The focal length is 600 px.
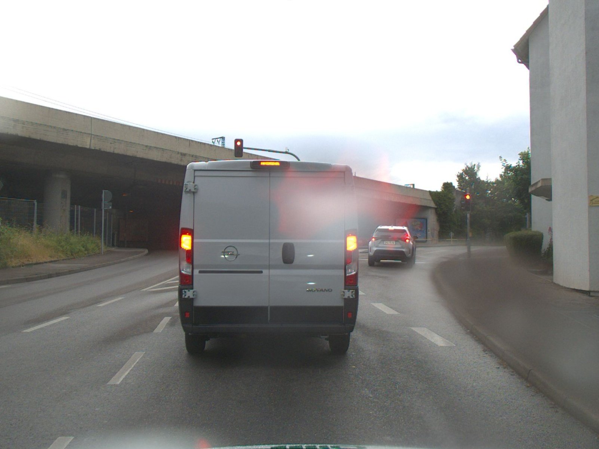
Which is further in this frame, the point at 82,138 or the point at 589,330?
the point at 82,138

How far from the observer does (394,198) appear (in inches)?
2534

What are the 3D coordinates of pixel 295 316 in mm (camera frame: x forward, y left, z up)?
(6659, 48, -969)

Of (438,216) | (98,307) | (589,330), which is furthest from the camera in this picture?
(438,216)

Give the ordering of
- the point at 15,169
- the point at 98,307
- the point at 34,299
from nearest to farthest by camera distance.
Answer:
the point at 98,307, the point at 34,299, the point at 15,169

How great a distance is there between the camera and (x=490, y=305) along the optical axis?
11119 mm

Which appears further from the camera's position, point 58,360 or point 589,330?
point 589,330

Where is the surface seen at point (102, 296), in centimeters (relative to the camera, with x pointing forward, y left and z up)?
(1341, 439, -153)

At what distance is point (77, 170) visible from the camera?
36.7 meters

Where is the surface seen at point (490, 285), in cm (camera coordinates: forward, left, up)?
(1459, -459, -140)

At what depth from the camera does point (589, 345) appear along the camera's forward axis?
24.3 feet

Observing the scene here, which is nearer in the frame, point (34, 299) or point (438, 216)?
point (34, 299)

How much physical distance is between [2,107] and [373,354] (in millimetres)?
29194

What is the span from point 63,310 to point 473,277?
1090 centimetres

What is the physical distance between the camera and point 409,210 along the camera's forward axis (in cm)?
7255

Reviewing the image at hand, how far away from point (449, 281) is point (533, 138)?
1356cm

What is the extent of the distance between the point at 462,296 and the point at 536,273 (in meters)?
6.34

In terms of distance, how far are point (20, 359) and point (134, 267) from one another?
16.6 metres

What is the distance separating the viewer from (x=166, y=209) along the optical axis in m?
67.4

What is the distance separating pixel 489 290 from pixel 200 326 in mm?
8701

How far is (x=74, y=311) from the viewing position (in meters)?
11.1

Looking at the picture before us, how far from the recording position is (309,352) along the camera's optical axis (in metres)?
7.21

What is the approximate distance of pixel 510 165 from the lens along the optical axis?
33.7m
